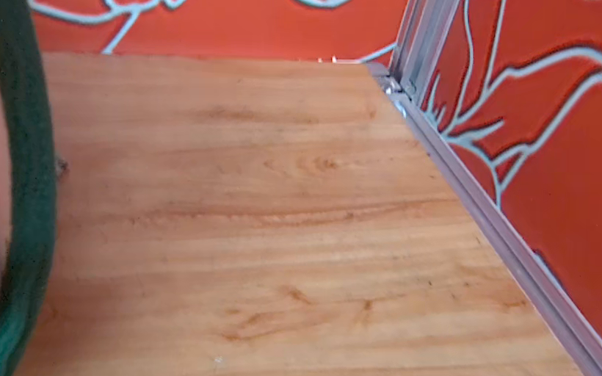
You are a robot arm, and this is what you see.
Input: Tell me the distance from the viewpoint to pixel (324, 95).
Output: The depth is 17.5 inches.
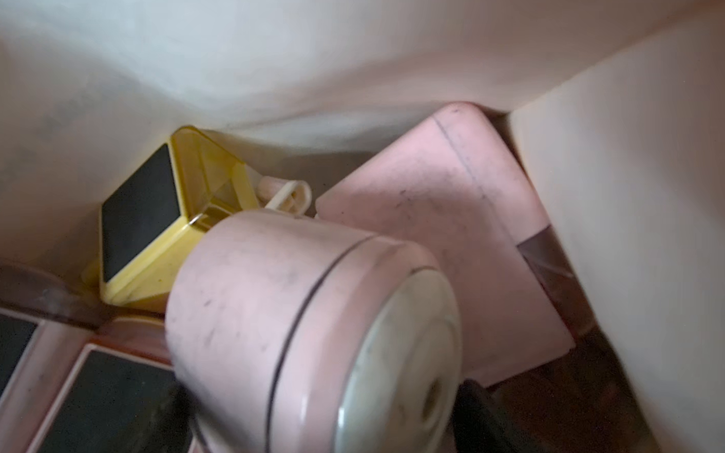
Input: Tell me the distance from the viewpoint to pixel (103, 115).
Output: The depth is 3.7 inches.
